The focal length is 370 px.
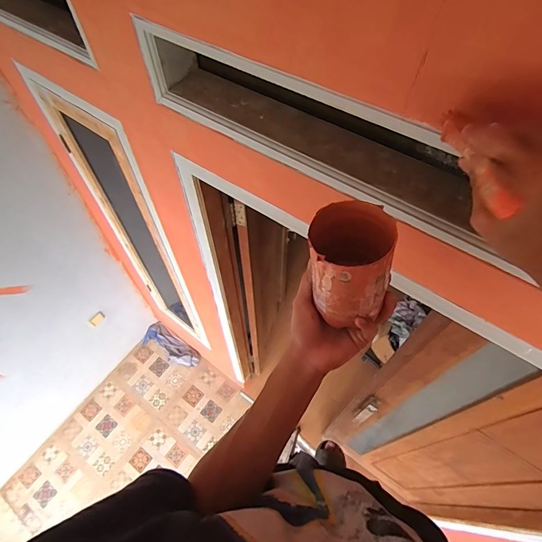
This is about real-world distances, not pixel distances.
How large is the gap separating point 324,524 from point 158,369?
90.77 inches

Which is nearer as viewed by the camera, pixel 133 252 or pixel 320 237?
pixel 320 237

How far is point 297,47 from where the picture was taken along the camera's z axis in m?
0.47

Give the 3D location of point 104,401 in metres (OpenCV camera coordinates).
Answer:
(-1.072, 0.838, 2.311)

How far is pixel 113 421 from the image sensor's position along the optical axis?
227.4 centimetres

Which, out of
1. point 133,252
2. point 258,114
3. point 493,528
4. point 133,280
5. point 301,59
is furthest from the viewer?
point 133,280

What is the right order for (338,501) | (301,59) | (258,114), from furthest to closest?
(258,114)
(301,59)
(338,501)

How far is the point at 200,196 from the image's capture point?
0.91 meters

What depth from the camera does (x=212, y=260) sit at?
1.16m

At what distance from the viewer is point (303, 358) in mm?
450

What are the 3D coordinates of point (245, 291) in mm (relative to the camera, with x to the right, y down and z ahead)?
(-105, 82, 1454)

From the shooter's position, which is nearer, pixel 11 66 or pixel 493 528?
pixel 11 66

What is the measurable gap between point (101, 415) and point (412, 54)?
2.54 m

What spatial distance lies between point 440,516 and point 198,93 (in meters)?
1.87

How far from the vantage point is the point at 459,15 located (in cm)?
33.6

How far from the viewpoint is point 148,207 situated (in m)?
1.18

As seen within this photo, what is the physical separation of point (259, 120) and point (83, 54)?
428mm

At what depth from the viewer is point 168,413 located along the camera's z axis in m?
2.30

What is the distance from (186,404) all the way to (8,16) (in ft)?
6.97

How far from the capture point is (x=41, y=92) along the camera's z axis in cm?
99.8

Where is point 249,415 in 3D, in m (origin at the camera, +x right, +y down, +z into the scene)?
(-0.028, 0.177, 0.450)

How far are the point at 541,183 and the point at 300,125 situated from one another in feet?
1.34

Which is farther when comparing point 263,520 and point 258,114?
point 258,114
